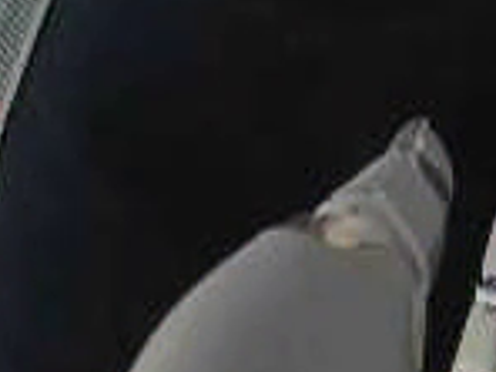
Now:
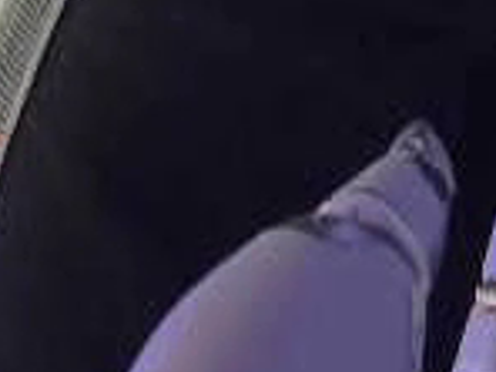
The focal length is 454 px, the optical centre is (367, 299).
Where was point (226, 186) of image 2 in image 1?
[227, 148]
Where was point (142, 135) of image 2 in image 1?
[143, 100]
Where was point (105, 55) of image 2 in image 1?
[105, 22]
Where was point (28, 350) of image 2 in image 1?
[30, 314]
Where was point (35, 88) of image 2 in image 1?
[34, 57]
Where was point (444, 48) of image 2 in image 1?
[443, 15]
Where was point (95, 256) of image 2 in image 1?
[97, 220]
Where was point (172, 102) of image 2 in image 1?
[173, 67]
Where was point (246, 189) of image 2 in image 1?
[247, 152]
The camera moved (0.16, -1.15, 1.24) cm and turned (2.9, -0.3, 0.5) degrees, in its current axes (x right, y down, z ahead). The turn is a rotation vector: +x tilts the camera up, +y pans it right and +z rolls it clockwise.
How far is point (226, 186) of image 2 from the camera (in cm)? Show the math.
Match in image 1: (227, 148)
Lens distortion: too large to triangulate
Depth by eye ≈ 63.3 cm
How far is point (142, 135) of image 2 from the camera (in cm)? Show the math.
Match in image 1: (143, 100)
Lens distortion: too large to triangulate
Depth by eye ≈ 74.3 cm
